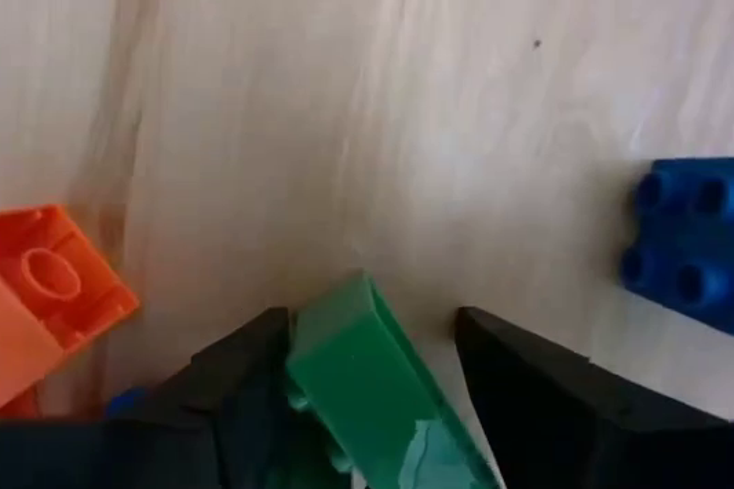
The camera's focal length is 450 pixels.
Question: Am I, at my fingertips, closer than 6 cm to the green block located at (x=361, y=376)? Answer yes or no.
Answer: Yes

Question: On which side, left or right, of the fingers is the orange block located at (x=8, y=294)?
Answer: left

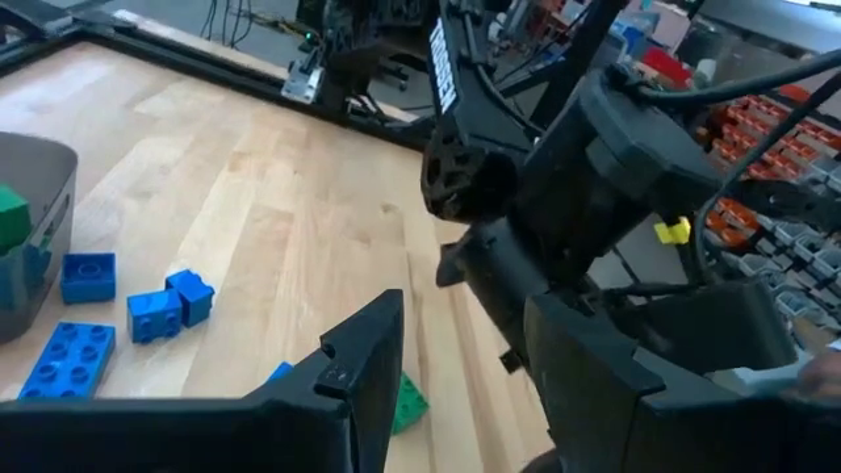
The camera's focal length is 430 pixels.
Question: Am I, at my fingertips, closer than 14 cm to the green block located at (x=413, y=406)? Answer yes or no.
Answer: No

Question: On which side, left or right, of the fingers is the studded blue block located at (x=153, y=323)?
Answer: left

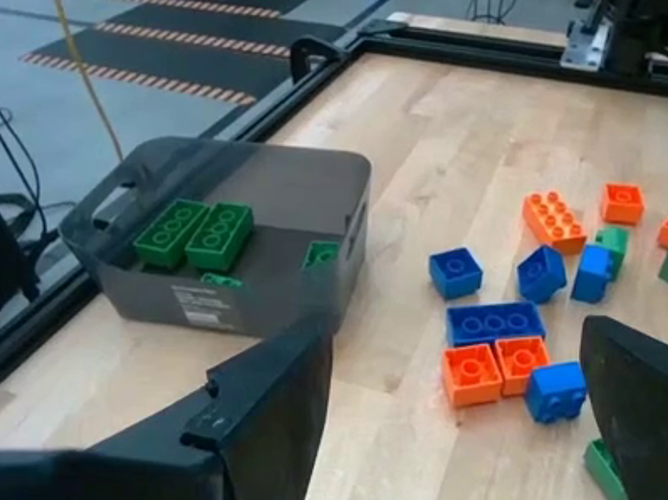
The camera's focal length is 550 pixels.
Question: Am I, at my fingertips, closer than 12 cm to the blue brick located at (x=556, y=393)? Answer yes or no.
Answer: No

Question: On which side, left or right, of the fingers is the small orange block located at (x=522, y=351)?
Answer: right

